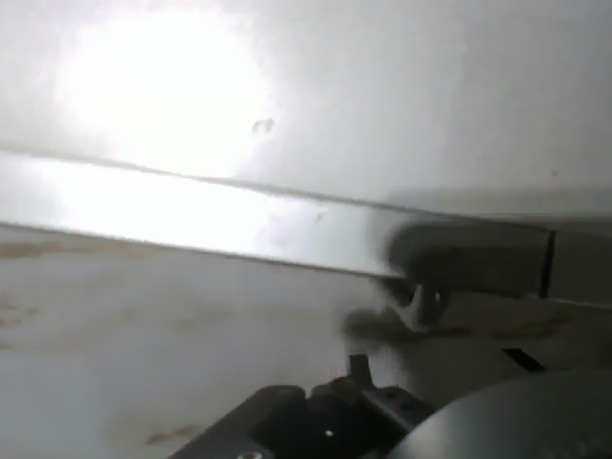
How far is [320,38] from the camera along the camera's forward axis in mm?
205

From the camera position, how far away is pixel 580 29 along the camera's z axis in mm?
205

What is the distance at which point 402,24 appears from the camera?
20.5cm

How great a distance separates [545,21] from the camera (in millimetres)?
205

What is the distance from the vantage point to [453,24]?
205 mm

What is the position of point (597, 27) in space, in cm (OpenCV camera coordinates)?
(10.6, -7.3, 20.5)

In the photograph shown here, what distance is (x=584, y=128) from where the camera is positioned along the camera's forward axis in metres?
0.208

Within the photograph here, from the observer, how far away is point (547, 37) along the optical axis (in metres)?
0.205

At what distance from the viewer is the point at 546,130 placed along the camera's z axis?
208 millimetres

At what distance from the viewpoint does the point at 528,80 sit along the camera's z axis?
8.13 inches

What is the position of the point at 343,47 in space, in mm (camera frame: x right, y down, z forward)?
(13, -65, 206)
